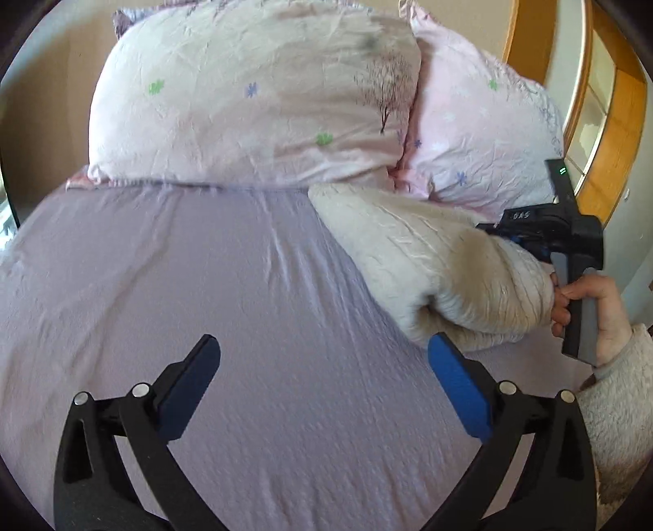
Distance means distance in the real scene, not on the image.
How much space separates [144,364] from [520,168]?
0.587 m

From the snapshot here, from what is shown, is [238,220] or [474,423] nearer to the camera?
[474,423]

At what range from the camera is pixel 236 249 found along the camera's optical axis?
227 mm

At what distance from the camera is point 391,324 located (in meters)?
0.200

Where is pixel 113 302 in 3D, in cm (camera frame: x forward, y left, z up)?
(16.0, 18.6, -2.8)

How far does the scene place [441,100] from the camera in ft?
1.015

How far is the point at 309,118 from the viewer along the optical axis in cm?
28.0

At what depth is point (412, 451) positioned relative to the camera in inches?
4.92

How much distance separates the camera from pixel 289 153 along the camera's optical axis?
297mm

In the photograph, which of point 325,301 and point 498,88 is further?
point 498,88

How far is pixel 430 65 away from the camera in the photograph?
0.296m

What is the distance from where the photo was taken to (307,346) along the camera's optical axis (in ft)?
0.566

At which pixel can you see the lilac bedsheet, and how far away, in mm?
(184, 286), 184 mm

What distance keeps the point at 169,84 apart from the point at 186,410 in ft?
1.171

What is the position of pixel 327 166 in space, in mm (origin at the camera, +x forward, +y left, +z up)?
(318, -1, 138)

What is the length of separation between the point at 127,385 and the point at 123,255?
13.5 centimetres

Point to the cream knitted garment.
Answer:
(429,262)

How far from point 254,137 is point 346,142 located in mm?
123
